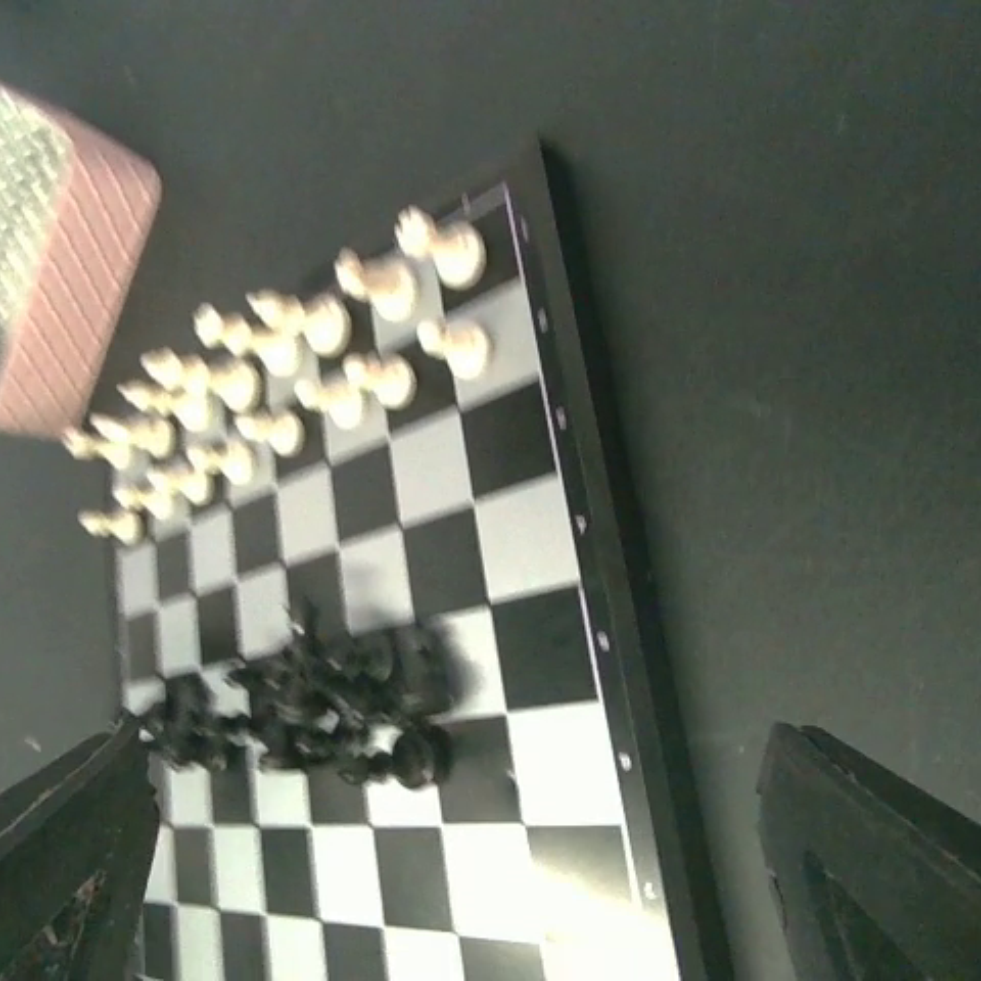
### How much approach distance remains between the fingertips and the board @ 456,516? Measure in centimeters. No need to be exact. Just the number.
16

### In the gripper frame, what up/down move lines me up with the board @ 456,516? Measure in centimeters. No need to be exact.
down 5

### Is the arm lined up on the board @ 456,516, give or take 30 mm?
No.

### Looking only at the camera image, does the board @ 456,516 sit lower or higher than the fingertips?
Higher.

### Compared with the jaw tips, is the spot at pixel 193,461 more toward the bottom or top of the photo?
Top.

